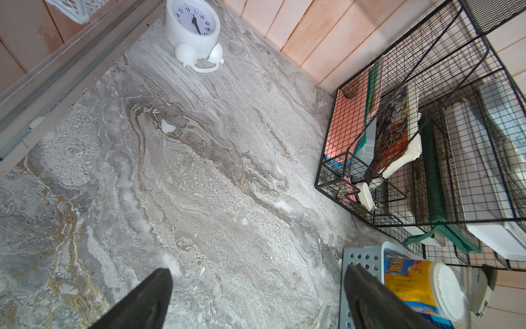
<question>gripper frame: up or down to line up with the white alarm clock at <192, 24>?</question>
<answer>Go up.</answer>
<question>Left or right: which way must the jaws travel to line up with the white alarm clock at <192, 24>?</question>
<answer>Looks like left.</answer>
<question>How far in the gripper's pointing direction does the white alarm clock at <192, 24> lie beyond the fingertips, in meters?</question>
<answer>That'd be 0.317 m.</answer>
